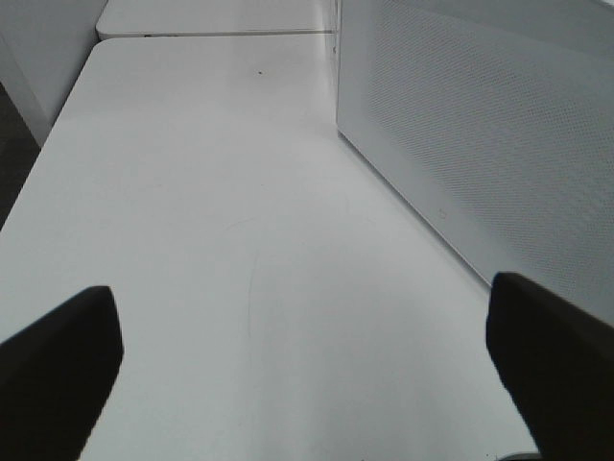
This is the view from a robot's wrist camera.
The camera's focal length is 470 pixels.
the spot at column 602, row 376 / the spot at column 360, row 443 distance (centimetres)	27.4
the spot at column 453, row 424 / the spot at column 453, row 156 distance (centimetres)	19.6
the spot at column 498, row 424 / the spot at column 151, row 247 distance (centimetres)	31.7
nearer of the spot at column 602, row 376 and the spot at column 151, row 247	spot at column 602, row 376
